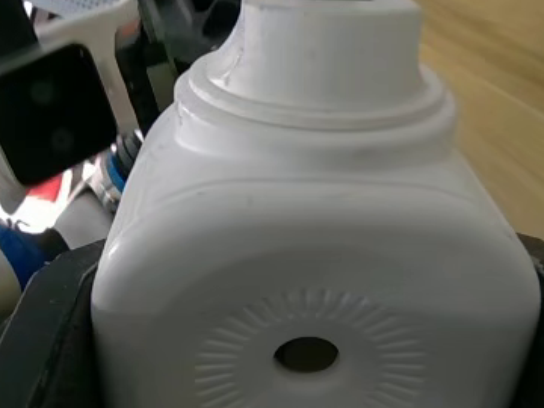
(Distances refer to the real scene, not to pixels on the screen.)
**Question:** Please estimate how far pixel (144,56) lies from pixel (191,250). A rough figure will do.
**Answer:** approximately 14 centimeters

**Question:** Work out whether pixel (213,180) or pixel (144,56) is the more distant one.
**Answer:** pixel (144,56)

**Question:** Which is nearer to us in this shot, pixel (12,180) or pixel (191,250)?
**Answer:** pixel (191,250)

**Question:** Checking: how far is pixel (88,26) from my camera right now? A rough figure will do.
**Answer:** approximately 20 centimeters

